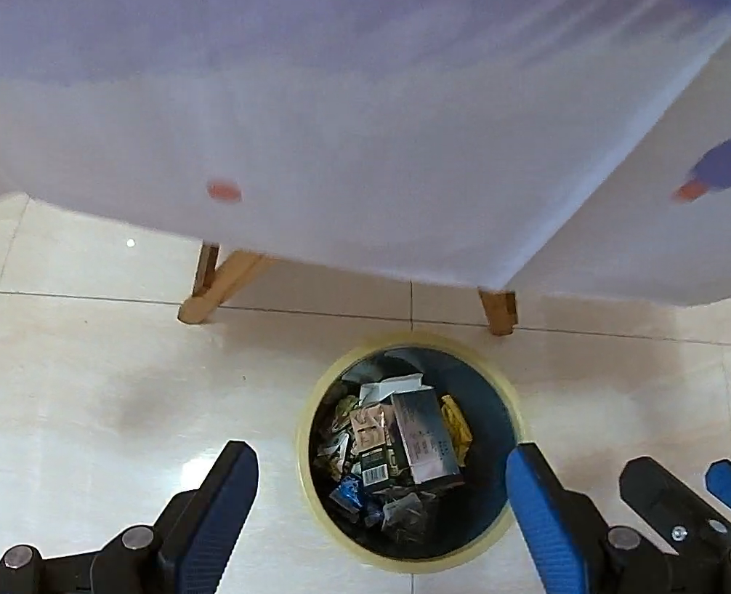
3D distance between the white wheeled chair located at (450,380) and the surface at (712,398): not in the image
further back: the white-clothed table located at (324,124) or the surface at (704,332): the surface at (704,332)
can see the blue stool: no
